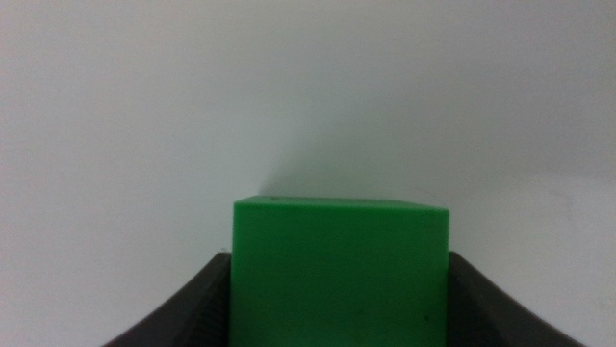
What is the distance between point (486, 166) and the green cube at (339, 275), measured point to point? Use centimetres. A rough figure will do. 8 cm
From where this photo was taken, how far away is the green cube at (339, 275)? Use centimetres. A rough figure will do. Depth: 10 cm.
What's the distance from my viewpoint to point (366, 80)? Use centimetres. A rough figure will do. Looks like 15 cm.
